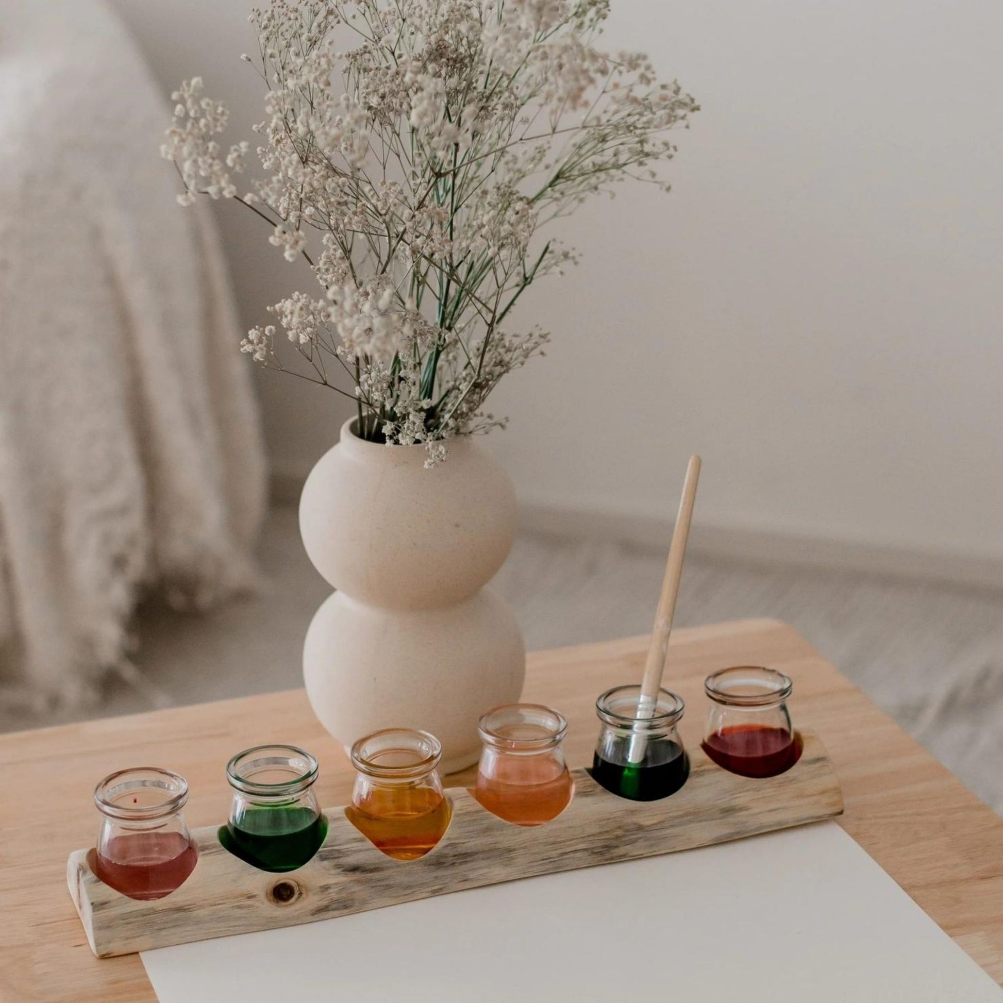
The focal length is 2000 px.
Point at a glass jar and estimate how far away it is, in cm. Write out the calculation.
Location: (144, 833)
Endpoints: (139, 767), (148, 899)
Apparent span = √((148 − 139)² + (899 − 767)²) = 132 px
Actual span ≈ 6.5 cm
Depth = focal length × actual span / apparent span = 2000 × 6.5 / 132 = 98.5 cm
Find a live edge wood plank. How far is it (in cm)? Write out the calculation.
Location: (451, 858)
Endpoints: (84, 919), (836, 786)
Apparent span = √((836 − 84)² + (919 − 786)²) = 764 px
Actual span ≈ 39.5 cm
Depth = focal length × actual span / apparent span = 2000 × 39.5 / 764 = 103.4 cm
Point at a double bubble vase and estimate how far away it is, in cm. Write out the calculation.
Location: (408, 591)
Endpoints: (399, 446), (445, 771)
Apparent span = √((445 − 399)² + (771 − 446)²) = 328 px
Actual span ≈ 18.5 cm
Depth = focal length × actual span / apparent span = 2000 × 18.5 / 328 = 112.8 cm
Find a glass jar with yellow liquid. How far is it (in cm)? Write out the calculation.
Location: (399, 792)
Endpoints: (390, 728), (407, 859)
Apparent span = √((407 − 390)² + (859 − 728)²) = 132 px
Actual span ≈ 6.9 cm
Depth = focal length × actual span / apparent span = 2000 × 6.9 / 132 = 104.5 cm
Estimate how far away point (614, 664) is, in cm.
131.6
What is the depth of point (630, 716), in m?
1.110
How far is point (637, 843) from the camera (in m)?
1.065
